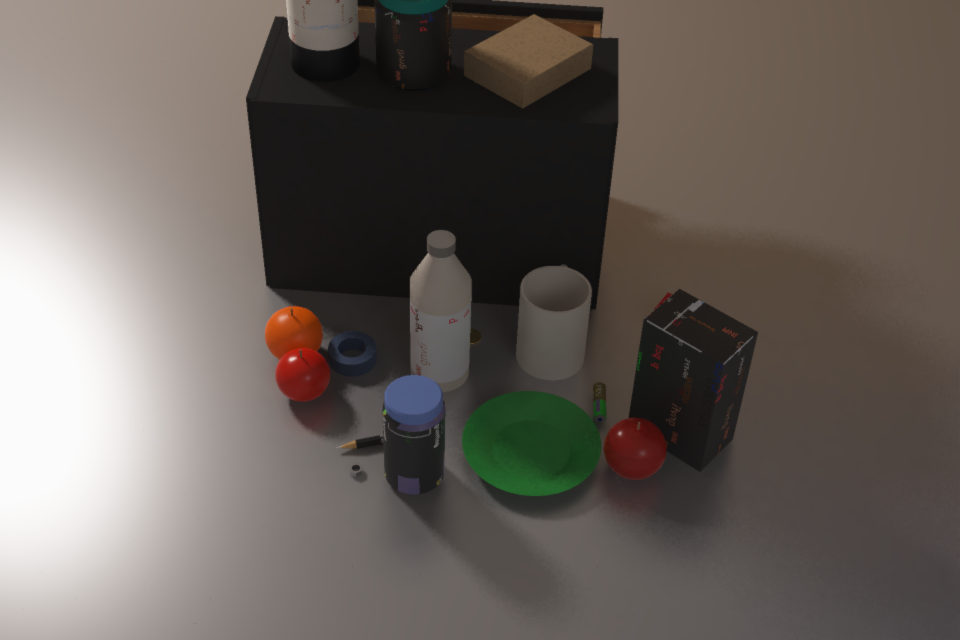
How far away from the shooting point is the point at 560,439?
1.446 m

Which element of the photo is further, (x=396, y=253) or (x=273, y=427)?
(x=396, y=253)

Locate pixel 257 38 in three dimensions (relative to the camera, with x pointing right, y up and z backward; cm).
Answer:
(-33.8, 42.7, -202.6)

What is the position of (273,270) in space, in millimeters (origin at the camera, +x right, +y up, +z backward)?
(-247, 59, -1596)

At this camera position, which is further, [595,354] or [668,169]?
[668,169]

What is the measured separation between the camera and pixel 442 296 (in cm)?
140.3

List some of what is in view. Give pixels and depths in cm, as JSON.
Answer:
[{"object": "battery", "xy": [599, 402], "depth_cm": 147.4}, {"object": "plate", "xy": [531, 443], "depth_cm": 144.1}]

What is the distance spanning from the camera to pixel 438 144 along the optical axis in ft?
4.765

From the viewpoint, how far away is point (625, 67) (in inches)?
78.58

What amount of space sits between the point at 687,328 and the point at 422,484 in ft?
1.030

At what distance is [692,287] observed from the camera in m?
1.639

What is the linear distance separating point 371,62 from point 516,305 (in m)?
0.336

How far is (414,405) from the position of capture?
4.315 feet

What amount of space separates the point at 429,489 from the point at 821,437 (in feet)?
1.433

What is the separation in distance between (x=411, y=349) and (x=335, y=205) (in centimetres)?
18.9

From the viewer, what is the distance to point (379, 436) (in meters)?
1.435

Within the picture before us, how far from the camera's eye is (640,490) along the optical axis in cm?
140.3

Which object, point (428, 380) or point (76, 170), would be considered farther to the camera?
point (76, 170)
